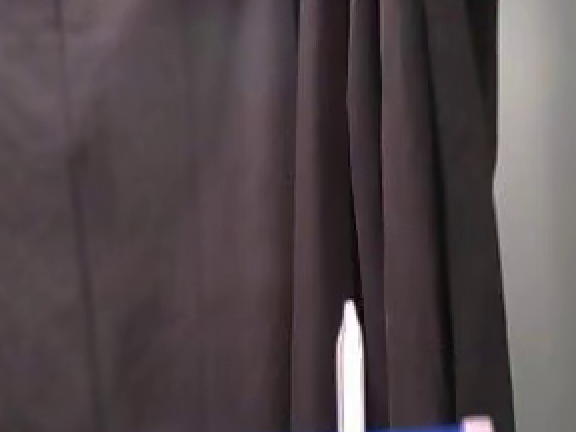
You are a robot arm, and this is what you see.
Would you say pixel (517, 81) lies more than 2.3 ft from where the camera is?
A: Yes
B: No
A: Yes
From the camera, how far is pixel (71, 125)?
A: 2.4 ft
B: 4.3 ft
B: 4.3 ft
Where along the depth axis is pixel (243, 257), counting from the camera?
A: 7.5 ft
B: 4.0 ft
B: 4.0 ft
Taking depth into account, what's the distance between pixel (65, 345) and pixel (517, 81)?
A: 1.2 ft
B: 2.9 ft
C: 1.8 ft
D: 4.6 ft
B: 2.9 ft
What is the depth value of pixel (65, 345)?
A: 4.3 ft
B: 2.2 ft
A: 4.3 ft
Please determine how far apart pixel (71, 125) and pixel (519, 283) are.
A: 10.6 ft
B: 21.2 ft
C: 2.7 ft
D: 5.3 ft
C: 2.7 ft
